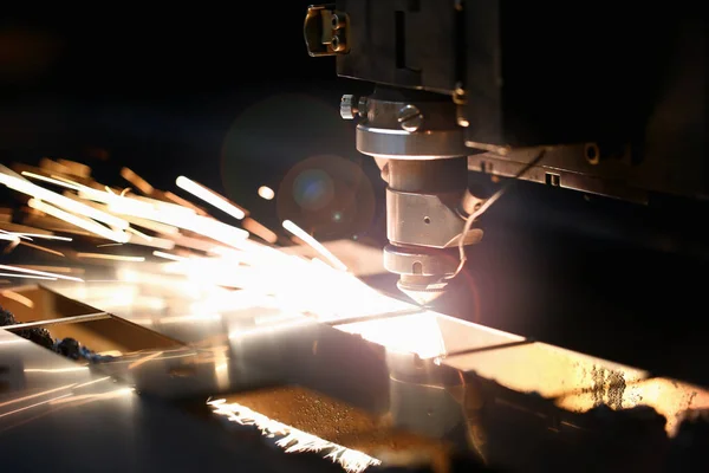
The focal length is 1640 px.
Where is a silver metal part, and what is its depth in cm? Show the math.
Pixel: (418, 186)
Edges: (402, 98), (440, 295)
Size in the image = sqrt((440 - 402)**2 + (295 - 98)**2) = 201 px
Physical size ~ 14.7 cm
Distance from the camera = focal length * physical size / size in the image = 1640 * 14.7 / 201 = 119.9 cm
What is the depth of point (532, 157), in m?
1.176
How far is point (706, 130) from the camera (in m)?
1.044
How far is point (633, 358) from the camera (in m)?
1.288
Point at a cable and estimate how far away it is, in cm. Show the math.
Pixel: (488, 206)
Edges: (446, 278), (544, 148)
Size in the image = sqrt((544 - 446)**2 + (278 - 148)**2) = 163 px
Physical size ~ 11.8 cm
Distance from the camera = focal length * physical size / size in the image = 1640 * 11.8 / 163 = 118.7 cm
